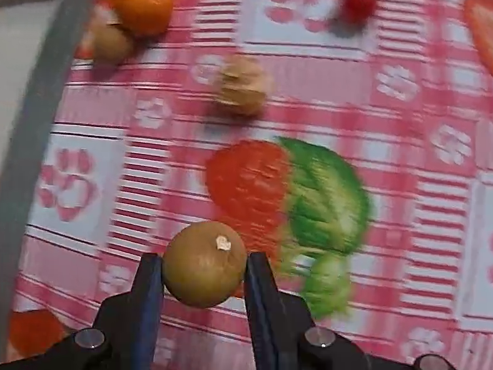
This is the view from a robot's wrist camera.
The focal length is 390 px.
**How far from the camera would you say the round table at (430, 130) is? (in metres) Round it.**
0.16 meters

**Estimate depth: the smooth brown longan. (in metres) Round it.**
0.11 meters

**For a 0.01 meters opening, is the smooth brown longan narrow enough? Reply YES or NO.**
NO

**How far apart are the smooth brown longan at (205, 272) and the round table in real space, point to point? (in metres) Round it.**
0.13 meters

